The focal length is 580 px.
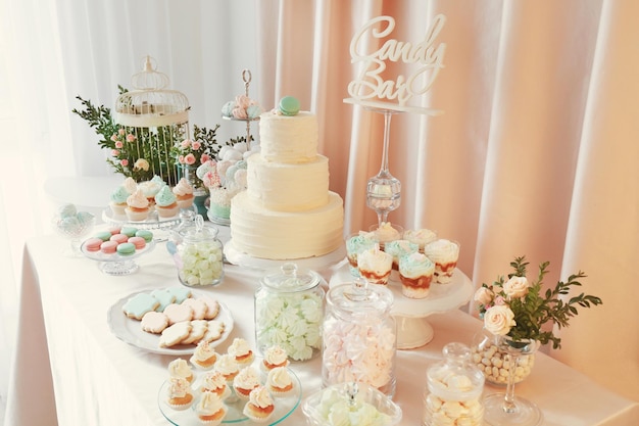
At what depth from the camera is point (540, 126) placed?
122 centimetres

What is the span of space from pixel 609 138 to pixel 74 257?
4.46 feet

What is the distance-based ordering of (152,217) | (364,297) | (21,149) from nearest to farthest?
(364,297), (152,217), (21,149)

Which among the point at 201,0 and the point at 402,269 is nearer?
the point at 402,269

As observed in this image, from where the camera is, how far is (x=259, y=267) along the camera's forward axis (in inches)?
51.1

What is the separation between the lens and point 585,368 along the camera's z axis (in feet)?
3.85

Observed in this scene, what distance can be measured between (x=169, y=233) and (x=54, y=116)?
100 cm

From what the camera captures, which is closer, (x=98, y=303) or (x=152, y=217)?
(x=98, y=303)

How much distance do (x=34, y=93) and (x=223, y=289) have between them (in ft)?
4.30

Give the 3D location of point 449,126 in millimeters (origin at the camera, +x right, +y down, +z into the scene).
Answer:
(311, -207, 1391)

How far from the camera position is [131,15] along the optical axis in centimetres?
234

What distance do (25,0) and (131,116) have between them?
0.75 m

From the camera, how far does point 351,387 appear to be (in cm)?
86

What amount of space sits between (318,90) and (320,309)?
840 mm

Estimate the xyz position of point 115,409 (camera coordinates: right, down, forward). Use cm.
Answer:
(-40, 38, 114)

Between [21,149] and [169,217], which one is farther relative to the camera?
[21,149]

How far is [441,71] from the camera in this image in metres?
1.36

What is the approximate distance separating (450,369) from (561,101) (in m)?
0.62

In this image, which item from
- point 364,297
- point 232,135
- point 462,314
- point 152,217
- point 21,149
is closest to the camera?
point 364,297

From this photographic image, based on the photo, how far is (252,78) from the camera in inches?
98.2

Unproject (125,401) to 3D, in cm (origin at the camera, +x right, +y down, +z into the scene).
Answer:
(-36, 35, 109)

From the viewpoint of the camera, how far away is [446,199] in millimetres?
1438

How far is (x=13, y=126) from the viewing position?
7.33ft
